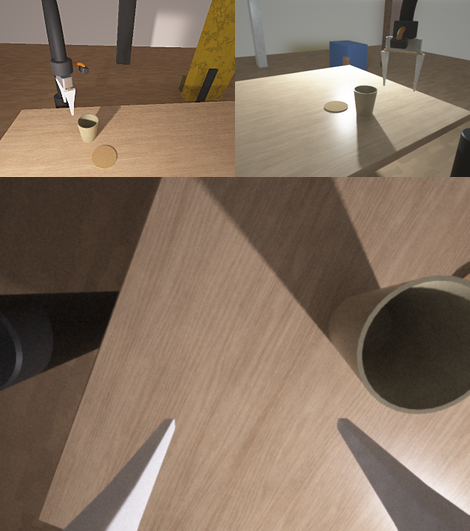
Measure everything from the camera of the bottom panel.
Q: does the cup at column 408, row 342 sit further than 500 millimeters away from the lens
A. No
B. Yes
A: A. No
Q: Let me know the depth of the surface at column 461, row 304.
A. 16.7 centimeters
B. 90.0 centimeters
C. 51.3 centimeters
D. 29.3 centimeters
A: A. 16.7 centimeters
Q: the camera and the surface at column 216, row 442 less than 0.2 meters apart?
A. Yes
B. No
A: B. No
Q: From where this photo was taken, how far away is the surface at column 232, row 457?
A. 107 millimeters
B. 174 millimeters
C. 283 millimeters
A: C. 283 millimeters
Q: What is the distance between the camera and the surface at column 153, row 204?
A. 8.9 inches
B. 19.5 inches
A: A. 8.9 inches
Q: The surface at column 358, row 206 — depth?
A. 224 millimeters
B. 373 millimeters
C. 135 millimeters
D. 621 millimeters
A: A. 224 millimeters
